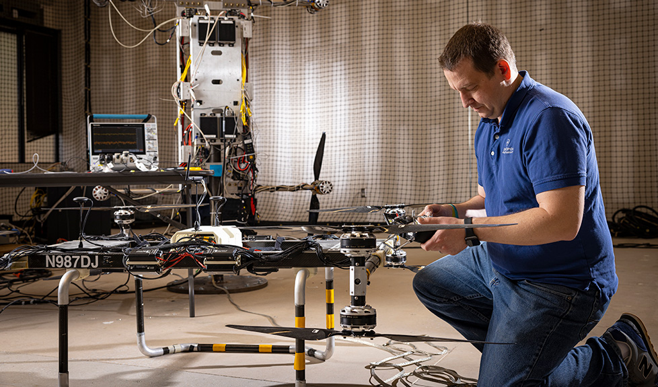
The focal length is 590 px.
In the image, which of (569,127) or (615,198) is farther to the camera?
(615,198)

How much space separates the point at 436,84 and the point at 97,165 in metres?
5.46

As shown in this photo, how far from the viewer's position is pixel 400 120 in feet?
27.8

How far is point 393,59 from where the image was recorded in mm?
8508

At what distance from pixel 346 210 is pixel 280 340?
142cm

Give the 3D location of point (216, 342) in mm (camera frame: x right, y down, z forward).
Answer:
(-546, 729, 2875)

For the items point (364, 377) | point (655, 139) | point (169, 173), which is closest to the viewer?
point (364, 377)

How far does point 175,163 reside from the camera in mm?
9047

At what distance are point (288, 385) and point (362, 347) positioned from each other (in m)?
0.61

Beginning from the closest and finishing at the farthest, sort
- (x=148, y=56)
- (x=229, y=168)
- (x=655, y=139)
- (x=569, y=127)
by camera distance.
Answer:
(x=569, y=127)
(x=229, y=168)
(x=655, y=139)
(x=148, y=56)

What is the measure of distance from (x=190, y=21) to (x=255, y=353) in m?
2.92

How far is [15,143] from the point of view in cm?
840

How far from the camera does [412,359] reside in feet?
8.48

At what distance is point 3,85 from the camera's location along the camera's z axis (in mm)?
8219

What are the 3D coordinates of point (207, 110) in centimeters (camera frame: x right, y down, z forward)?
(-94, -65, 458)

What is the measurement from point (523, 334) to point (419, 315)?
1790 mm

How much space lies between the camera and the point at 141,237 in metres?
2.40

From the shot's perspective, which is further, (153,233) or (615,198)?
(615,198)

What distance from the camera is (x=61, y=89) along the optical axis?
30.0 feet

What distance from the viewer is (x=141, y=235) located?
8.07 feet

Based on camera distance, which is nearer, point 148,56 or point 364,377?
point 364,377

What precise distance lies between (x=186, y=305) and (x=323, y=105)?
5394 mm

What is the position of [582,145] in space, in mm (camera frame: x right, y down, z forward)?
(672, -127, 1564)
